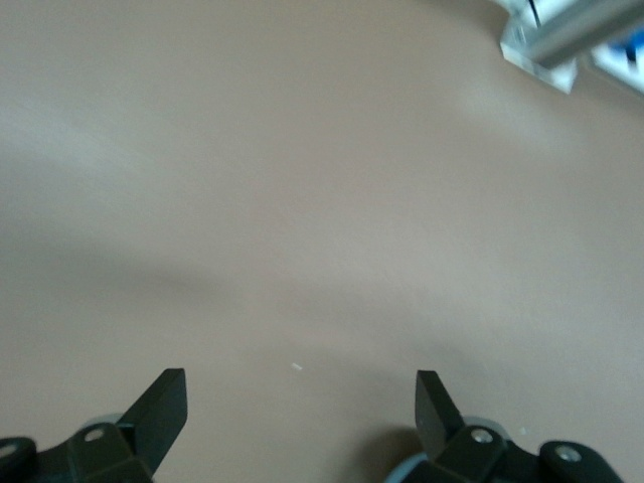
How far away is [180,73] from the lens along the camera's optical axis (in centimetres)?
31.0

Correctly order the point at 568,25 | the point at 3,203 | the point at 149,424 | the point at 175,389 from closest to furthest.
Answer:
the point at 149,424 → the point at 175,389 → the point at 3,203 → the point at 568,25

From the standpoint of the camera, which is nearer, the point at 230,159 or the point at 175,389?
the point at 175,389

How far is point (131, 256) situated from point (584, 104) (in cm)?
44.5

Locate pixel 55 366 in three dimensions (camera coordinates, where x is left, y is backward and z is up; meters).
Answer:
(0.208, -0.298, -0.093)

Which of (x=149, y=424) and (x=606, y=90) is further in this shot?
(x=606, y=90)

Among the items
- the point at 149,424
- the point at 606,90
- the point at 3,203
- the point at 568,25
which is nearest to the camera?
the point at 149,424

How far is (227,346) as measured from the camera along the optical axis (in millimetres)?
323

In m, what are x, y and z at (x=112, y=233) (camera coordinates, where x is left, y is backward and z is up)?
(0.166, -0.303, 0.009)

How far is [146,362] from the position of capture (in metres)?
0.311

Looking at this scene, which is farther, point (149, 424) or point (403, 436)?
point (403, 436)

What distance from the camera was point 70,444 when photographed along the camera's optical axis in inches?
4.07

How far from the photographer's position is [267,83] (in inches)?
12.73

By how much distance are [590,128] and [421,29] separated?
0.653 feet

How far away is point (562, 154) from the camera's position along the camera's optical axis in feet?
1.254

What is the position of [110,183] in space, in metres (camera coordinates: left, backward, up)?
(0.167, -0.302, 0.048)

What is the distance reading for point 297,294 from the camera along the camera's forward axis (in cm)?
33.3

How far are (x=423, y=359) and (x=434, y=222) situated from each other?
126 millimetres

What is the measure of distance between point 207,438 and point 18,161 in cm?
26.1

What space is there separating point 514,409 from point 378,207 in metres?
0.240

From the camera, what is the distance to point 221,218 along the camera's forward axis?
319 mm

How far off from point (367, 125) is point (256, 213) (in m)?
0.124

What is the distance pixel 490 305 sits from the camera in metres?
0.370
